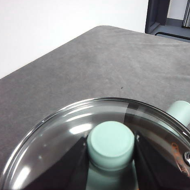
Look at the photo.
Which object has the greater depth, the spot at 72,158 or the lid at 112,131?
The lid at 112,131

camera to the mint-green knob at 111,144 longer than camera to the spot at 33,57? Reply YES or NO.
NO

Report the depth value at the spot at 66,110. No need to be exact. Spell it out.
One hundred eighty-one millimetres

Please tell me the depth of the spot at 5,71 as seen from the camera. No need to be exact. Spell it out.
Five hundred seventeen millimetres

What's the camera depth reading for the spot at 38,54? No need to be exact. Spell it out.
Five hundred eighty-five millimetres

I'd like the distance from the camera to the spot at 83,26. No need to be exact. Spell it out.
Seven hundred eighteen millimetres

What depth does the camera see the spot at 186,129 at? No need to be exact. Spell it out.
One hundred fifty-seven millimetres

